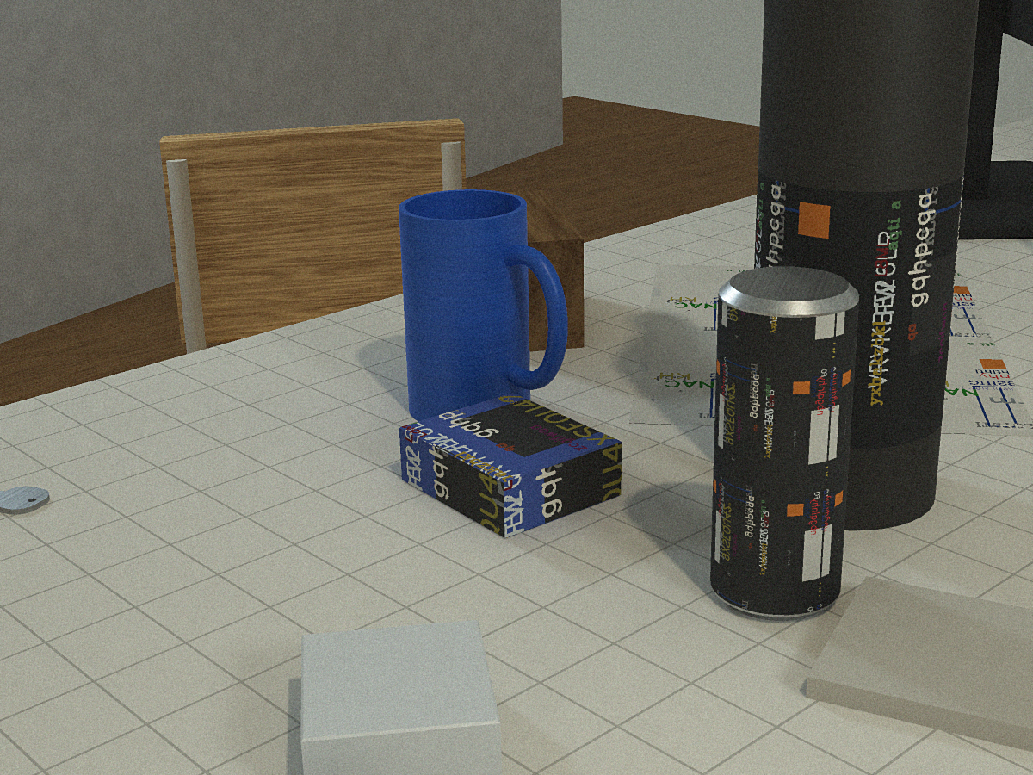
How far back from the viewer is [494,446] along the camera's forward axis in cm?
69.1

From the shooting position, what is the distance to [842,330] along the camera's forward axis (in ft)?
1.81

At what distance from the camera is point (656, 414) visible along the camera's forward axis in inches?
31.44

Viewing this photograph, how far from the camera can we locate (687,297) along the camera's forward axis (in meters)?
0.99

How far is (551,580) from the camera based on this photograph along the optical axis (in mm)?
629

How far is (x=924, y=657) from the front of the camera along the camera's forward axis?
0.55 metres

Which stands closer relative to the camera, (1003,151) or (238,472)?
(238,472)

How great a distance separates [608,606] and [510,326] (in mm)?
210

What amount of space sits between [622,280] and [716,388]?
0.46 m

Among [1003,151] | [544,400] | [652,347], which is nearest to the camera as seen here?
[544,400]

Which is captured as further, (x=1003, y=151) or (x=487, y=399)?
(x=1003, y=151)

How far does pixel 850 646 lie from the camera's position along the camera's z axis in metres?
0.56

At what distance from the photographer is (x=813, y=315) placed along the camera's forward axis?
543mm

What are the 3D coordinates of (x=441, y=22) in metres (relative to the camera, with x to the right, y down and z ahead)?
(-0.263, -1.273, 5.184)

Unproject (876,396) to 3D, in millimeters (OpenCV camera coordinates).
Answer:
(156, 4, 642)

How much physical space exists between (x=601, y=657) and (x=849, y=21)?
0.881ft

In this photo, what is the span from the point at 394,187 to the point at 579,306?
1.25 m
